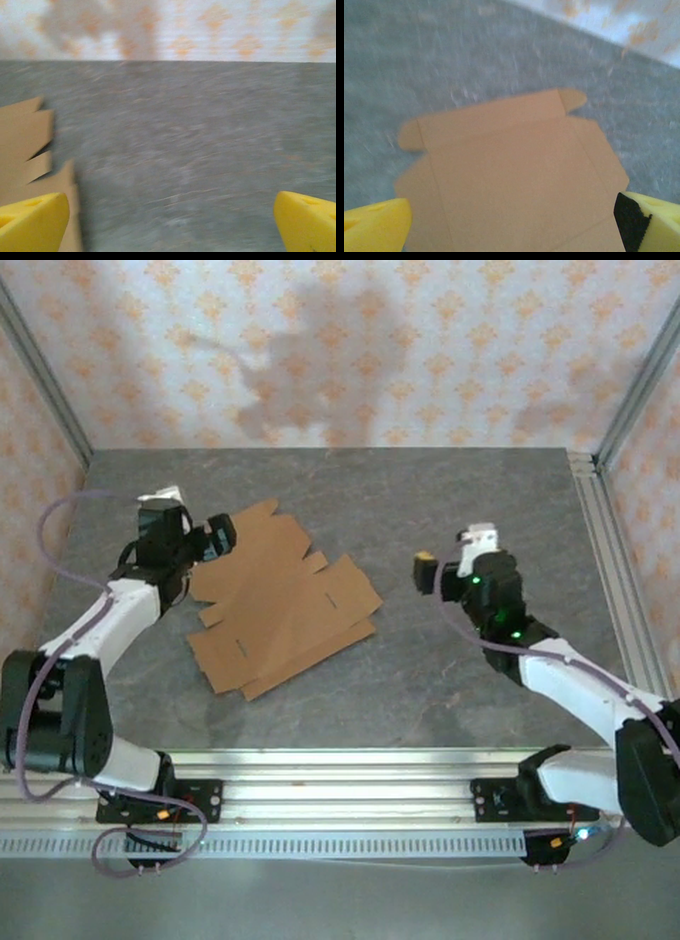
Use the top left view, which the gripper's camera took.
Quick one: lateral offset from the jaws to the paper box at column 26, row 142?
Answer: Left 10.1 in.
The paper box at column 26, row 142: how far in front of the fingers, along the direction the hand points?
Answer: 9.5 in.
